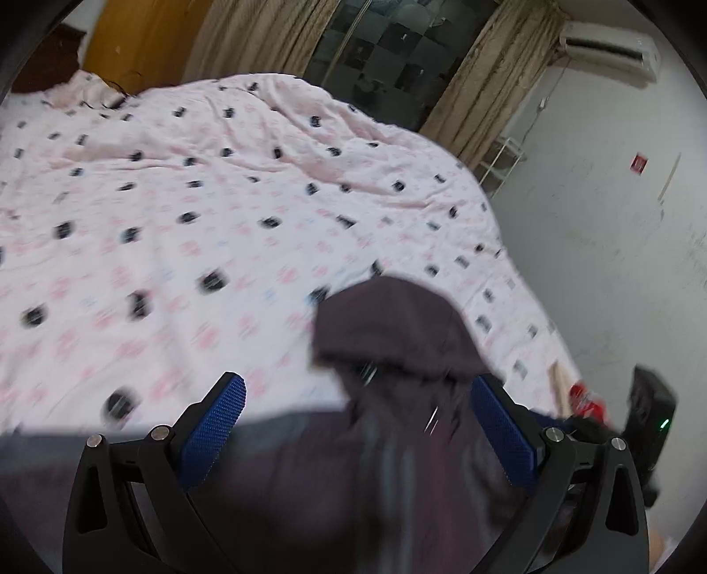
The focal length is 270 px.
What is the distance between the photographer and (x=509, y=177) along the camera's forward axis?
164.4 cm

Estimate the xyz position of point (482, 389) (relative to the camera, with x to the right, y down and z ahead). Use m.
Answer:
(0.050, 0.036, 0.093)

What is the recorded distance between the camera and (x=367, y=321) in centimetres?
27.1

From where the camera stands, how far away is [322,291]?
32.2cm

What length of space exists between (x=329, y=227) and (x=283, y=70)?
1557mm

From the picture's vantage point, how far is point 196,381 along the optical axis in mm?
187

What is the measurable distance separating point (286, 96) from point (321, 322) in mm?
595

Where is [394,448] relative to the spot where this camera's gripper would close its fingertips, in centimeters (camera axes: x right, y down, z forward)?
(3.3, 8.7, 6.2)

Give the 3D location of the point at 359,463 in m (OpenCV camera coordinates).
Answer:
(0.004, 0.125, 0.177)

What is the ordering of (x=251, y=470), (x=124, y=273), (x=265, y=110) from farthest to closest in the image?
1. (x=265, y=110)
2. (x=124, y=273)
3. (x=251, y=470)

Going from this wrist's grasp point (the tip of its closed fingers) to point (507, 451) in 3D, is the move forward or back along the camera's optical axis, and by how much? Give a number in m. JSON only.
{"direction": "back", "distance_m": 0.064}

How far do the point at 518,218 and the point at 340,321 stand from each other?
5.932 feet

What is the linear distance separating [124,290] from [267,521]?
24.9 cm

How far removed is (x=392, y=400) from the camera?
22.7 cm

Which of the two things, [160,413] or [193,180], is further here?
[193,180]

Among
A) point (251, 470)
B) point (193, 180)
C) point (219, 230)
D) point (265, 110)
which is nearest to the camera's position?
point (251, 470)

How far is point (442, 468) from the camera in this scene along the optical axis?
0.198 metres

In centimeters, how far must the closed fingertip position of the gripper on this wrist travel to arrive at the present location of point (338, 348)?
11.4

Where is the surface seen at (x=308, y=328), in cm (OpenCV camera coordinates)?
(-4.7, 3.2, 27.7)

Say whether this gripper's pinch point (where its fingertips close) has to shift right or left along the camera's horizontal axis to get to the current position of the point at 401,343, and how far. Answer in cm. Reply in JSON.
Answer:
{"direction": "right", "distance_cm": 4.9}

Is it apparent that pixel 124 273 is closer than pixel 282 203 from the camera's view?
Yes

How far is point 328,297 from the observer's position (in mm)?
297

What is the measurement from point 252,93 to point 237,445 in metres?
0.760

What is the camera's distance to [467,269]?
55.5 cm

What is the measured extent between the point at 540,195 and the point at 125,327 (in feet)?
6.542

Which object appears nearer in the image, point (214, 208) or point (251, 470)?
point (251, 470)

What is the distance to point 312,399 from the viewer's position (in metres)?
0.225
